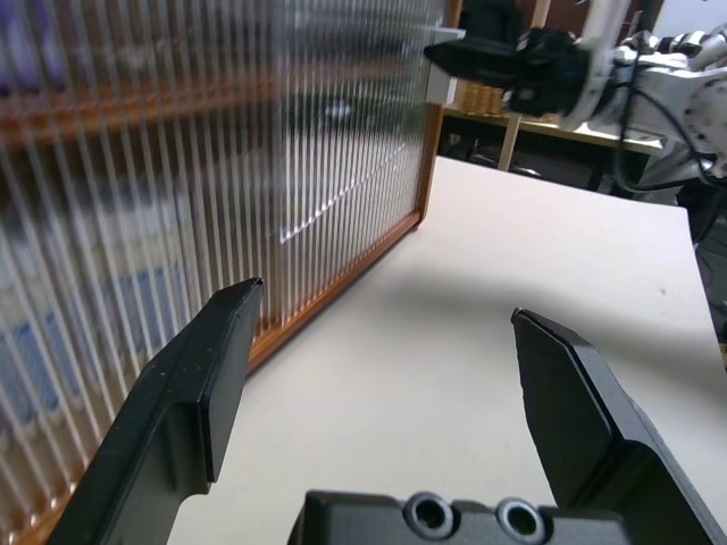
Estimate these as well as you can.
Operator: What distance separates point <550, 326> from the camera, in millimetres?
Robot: 96 millimetres
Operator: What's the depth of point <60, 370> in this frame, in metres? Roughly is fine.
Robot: 0.17 metres
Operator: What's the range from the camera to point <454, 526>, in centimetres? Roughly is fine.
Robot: 6 centimetres
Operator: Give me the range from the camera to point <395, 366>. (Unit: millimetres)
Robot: 305 millimetres
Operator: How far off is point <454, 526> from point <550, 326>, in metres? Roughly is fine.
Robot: 0.05 metres
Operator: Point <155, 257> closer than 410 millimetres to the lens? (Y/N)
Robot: Y
